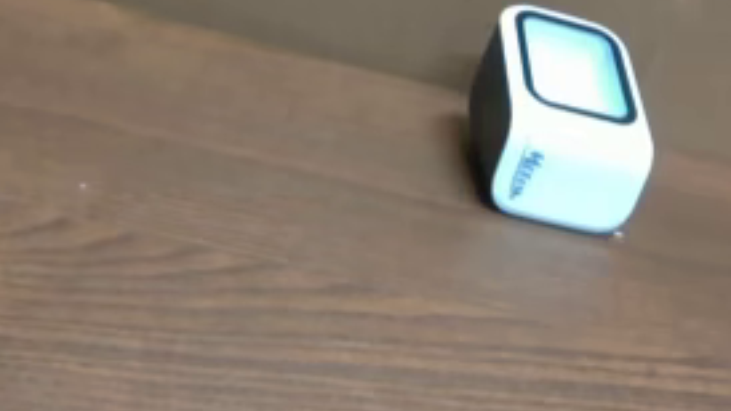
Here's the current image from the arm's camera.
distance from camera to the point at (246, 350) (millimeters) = 352
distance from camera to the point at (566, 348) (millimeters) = 425
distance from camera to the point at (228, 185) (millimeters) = 445
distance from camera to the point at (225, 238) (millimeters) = 408
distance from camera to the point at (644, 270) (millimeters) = 511
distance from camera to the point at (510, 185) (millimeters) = 502
